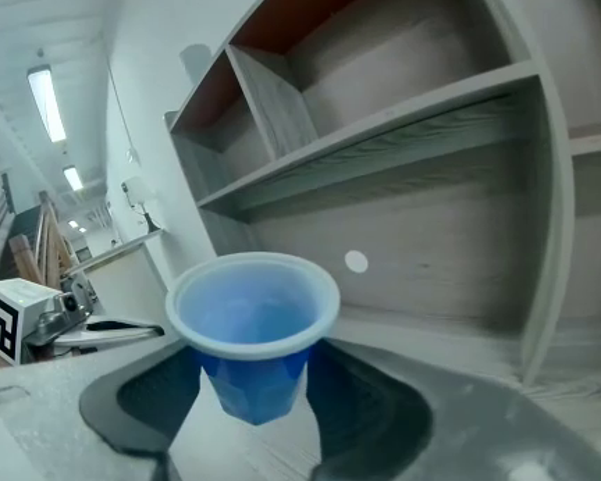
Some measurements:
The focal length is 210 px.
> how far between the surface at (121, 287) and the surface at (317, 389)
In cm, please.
Roughly 100.6 cm.
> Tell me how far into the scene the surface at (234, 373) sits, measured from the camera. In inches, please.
Roughly 3.1 in.
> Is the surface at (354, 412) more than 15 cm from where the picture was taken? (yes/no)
No.
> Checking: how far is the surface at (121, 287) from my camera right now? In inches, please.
Roughly 27.9 in.
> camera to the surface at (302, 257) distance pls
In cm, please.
Roughly 53.0 cm.
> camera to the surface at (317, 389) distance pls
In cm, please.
Roughly 9.5 cm.
